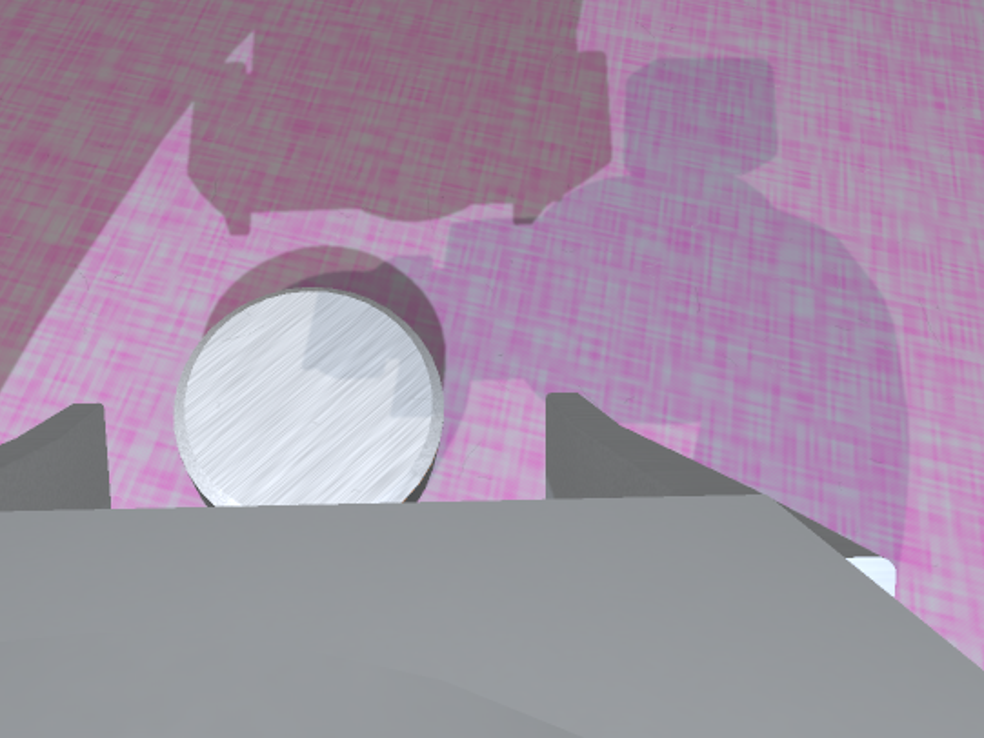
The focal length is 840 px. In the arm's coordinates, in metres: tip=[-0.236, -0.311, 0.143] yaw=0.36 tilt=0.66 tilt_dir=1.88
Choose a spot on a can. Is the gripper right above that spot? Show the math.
Can: at (310, 404)
Going straight down, the gripper lands at: (337, 589)
Gap right in the picture ≈ -0.008 m
Gap up in the picture ≈ 0.049 m
Picture right, in the arm's axes = (cos(yaw), sin(yaw)) = (cos(0.36), sin(0.36)) = (0.936, 0.352)
Picture up, in the arm's axes = (-sin(yaw), cos(yaw)) = (-0.352, 0.936)
Move = gap right * picture right + gap up * picture up = -0.008 * (0.936, 0.352) + 0.049 * (-0.352, 0.936) = (-0.025, 0.043) m
Target = tip + move = (-0.236, -0.311) + (-0.025, 0.043) = (-0.261, -0.268) m
Length of the move = sqrt((-0.025)^2 + 0.043^2) = 0.050 m
Lined up (within 0.02 m)? 0.050 >= 0.02, so no
